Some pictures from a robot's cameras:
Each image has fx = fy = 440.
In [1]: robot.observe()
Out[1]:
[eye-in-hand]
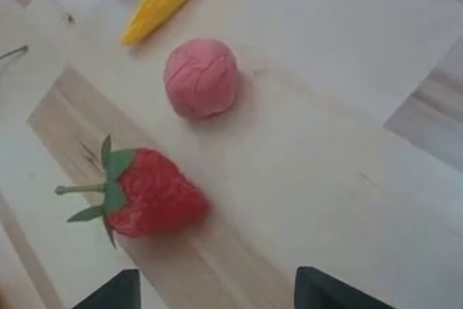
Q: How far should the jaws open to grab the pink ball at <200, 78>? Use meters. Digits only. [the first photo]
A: 0.027
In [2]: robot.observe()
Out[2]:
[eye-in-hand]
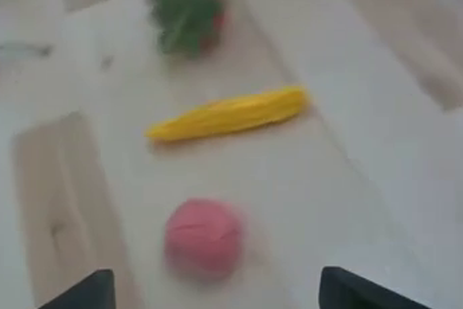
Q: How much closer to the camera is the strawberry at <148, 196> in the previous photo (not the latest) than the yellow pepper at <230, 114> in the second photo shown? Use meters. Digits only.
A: 0.038
